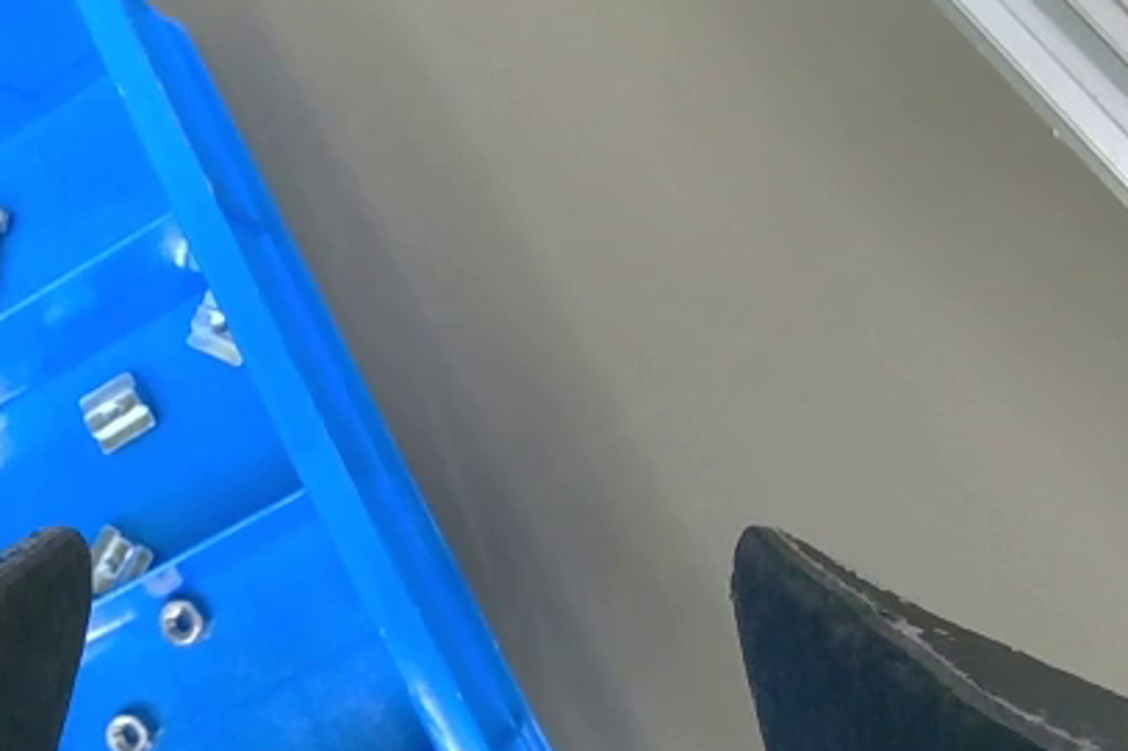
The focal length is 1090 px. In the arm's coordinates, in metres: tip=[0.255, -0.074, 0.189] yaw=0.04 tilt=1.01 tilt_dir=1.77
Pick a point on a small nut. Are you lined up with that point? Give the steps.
Small nut: at (178, 616)
Spot straight below the gripper: (556, 541)
Error right in the picture ~ -0.117 m
Error up in the picture ~ -0.024 m
Picture right, in the arm's axes = (cos(yaw), sin(yaw)) = (cos(0.04), sin(0.04)) = (0.999, 0.040)
Picture up, in the arm's axes = (-sin(yaw), cos(yaw)) = (-0.040, 0.999)
Move = error right * picture right + error up * picture up = -0.117 * (0.999, 0.040) + (-0.024) * (-0.040, 0.999) = (-0.116, -0.029) m
New position = tip + move = (0.255, -0.074) + (-0.116, -0.029) = (0.139, -0.103) m
Distance to move = sqrt((-0.116)**2 + (-0.029)**2) = 0.120 m
Lined up (within 0.02 m)? 0.120 >= 0.02, so no
